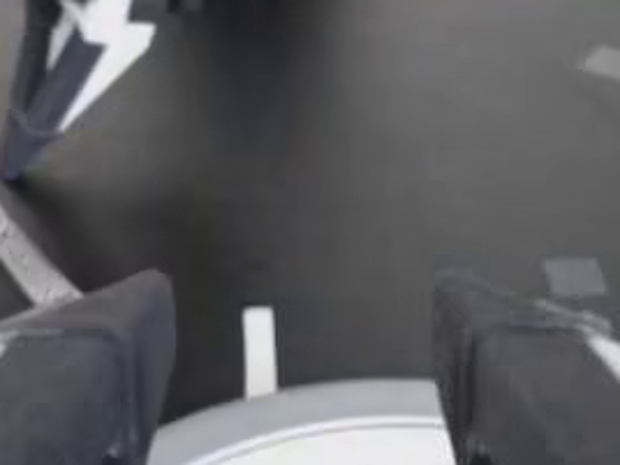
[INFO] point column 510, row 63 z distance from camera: 59.6 cm
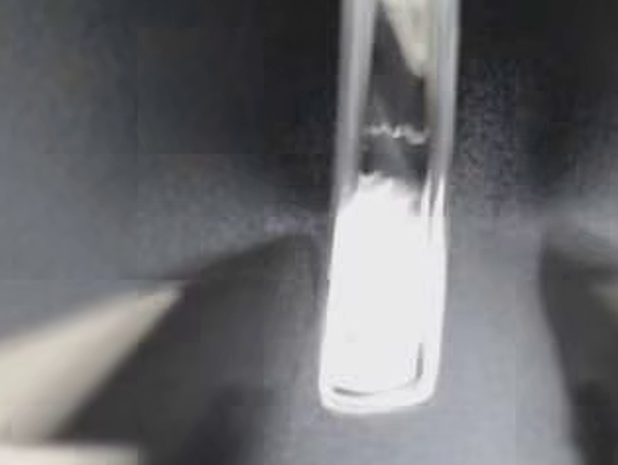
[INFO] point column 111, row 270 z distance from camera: 17.1 cm
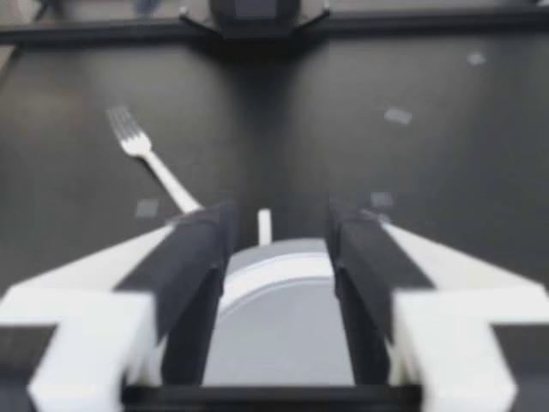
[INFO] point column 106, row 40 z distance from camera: 72.7 cm
